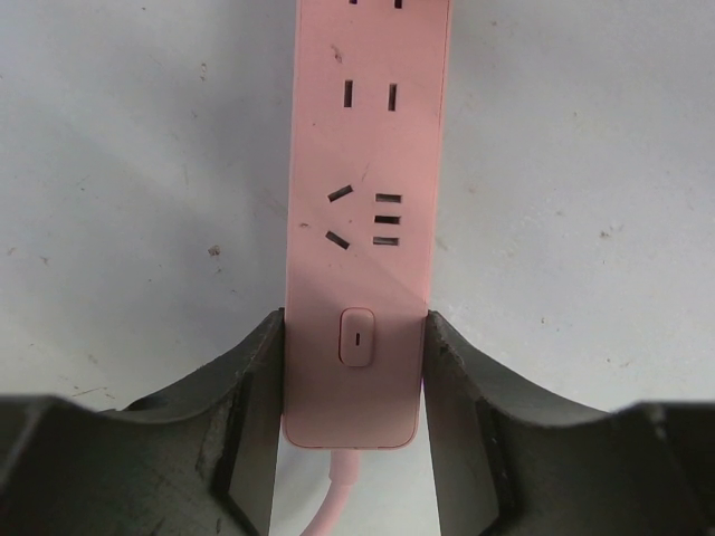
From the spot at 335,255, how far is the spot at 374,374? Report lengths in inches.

approximately 1.6 inches

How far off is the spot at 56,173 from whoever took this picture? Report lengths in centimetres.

approximately 14.4 centimetres

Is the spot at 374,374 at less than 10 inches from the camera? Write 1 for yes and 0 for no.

1

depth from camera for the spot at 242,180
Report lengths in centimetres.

approximately 15.0 centimetres

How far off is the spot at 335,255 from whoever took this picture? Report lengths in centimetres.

approximately 13.1 centimetres

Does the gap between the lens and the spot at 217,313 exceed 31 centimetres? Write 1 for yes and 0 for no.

0

